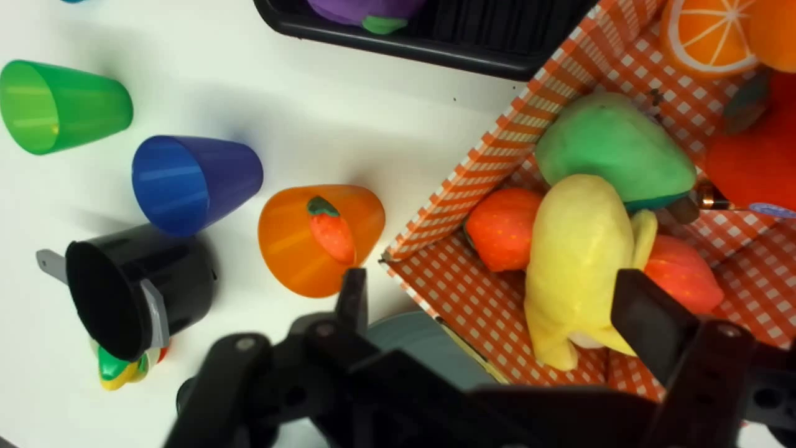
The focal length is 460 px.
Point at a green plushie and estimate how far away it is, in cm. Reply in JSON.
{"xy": [604, 142], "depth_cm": 23.8}
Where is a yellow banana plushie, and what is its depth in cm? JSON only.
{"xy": [592, 243], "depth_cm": 22.6}
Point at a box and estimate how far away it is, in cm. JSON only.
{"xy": [609, 58], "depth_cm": 25.2}
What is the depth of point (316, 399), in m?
0.116
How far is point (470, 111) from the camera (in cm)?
32.3
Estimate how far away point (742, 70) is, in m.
0.226
